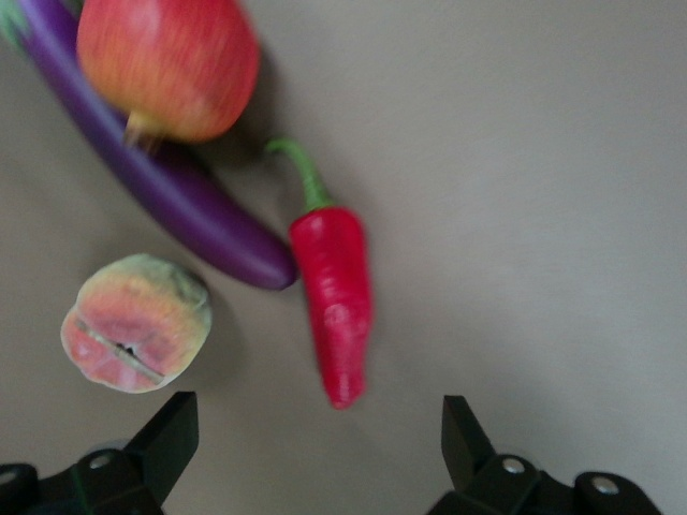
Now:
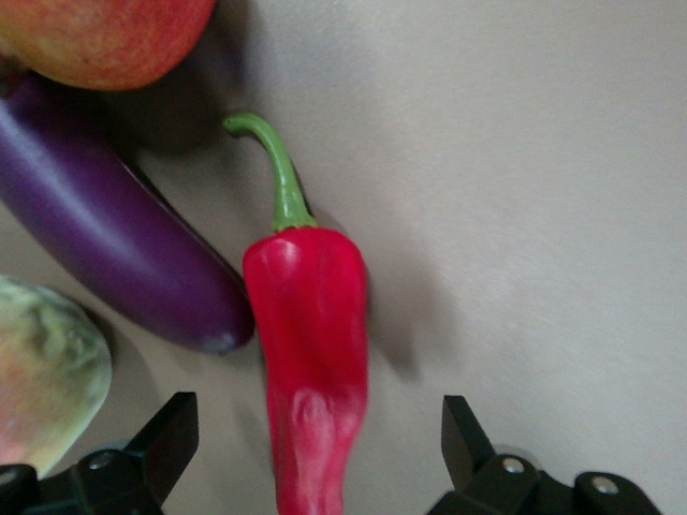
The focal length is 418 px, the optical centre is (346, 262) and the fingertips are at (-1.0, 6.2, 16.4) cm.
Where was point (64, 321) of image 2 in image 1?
[188, 281]
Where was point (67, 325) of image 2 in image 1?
[190, 283]
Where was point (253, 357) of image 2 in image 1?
[298, 293]
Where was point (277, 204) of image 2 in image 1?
[306, 195]
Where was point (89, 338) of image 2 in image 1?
[200, 291]
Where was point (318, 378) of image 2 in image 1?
[340, 299]
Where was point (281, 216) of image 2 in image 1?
[310, 202]
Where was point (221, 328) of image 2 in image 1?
[278, 275]
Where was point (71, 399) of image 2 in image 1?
[199, 325]
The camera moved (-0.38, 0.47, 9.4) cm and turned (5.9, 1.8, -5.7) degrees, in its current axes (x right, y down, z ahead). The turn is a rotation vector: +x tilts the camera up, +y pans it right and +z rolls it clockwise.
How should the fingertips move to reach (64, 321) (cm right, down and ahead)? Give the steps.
In image 1: (188, 281)
Lens distortion: small
With the camera's turn undone = (188, 281) rotated by (-5.9, -1.8, 5.7) degrees = (168, 308)
Parallax in x = 168 − 64 = 104 px
Pixels from centre = 168 − 346 = -178 px
Depth = (focal length × move right − pixels from centre × move ahead) / parallax = (418 × (-0.38) − (-178) × 9.4) / 104 = (-158.84 − (-1673.2)) / 104 = 1514.36 / 104 = 14.6 cm
Right of the camera = (x − centre x) × depth / focal length = (64 − 346) × 14.6 / 418 = -9.8 cm
Down from the camera = (y − centre y) × depth / focal length = (321 − 262) × 14.6 / 418 = 2.1 cm
Offset = (right, down, depth) − fingertips = (-9.8, 2.1, 14.6) − (-1.0, 6.2, 16.4) = (-8.8, -4.1, -1.8) cm
Would the fingertips close on that exact spot? no
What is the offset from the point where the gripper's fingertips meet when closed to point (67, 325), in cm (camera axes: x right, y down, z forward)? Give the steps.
In image 1: (190, 283)
Lens distortion: small
With the camera's turn undone = (190, 283) rotated by (-5.9, -1.8, 5.7) degrees = (170, 310)
Parallax in x = 170 − 67 = 103 px
Pixels from centre = 170 − 346 = -176 px
Depth = (focal length × move right − pixels from centre × move ahead) / parallax = (418 × (-0.38) − (-176) × 9.4) / 103 = (-158.84 − (-1654.4)) / 103 = 1495.56 / 103 = 14.5 cm
Right of the camera = (x − centre x) × depth / focal length = (67 − 346) × 14.5 / 418 = -9.7 cm
Down from the camera = (y − centre y) × depth / focal length = (325 − 262) × 14.5 / 418 = 2.2 cm
Offset = (right, down, depth) − fingertips = (-9.7, 2.2, 14.5) − (-1.0, 6.2, 16.4) = (-8.7, -4.0, -1.9) cm
Would the fingertips close on that exact spot? no
